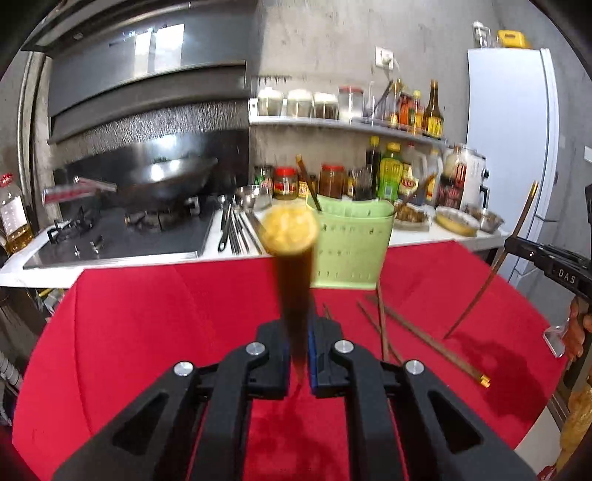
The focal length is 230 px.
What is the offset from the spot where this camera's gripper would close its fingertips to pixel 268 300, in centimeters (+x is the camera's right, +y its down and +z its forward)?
(-4.1, 4.5, 21.6)

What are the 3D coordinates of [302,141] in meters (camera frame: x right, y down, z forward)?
(0.026, -0.395, 0.776)

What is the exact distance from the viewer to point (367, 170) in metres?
0.819

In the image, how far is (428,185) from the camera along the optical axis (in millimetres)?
843

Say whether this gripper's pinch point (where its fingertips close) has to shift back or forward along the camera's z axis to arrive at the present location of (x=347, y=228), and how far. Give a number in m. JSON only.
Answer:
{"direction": "forward", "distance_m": 0.200}

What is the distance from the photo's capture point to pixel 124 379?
0.188m

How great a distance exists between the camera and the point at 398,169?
819 millimetres

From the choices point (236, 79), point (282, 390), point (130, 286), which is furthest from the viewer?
point (236, 79)

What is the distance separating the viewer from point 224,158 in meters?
0.741

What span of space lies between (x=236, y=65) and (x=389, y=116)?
1.883 ft

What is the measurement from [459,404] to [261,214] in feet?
2.209

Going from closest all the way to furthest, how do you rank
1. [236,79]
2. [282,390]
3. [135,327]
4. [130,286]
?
[282,390]
[135,327]
[130,286]
[236,79]

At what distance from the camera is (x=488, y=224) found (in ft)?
2.142

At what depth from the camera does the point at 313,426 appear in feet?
0.588

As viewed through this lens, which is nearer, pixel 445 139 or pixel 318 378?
pixel 318 378

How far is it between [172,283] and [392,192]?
0.849 metres

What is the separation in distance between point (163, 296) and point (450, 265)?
23.79 inches

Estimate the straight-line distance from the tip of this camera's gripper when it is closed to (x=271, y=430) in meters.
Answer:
0.154

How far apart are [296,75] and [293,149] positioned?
29.2 cm

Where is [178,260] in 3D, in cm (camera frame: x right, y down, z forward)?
(-24.2, 2.3, 42.8)

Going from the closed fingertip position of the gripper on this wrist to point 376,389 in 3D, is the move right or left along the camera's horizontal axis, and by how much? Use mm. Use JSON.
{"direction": "right", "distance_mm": 25}

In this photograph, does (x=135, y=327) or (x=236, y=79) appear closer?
(x=135, y=327)

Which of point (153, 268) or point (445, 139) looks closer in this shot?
point (153, 268)

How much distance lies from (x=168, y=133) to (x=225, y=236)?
0.489 m

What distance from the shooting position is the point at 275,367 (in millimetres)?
72

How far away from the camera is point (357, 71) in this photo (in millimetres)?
660

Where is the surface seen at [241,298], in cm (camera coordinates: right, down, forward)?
(-8.5, 7.7, 34.8)
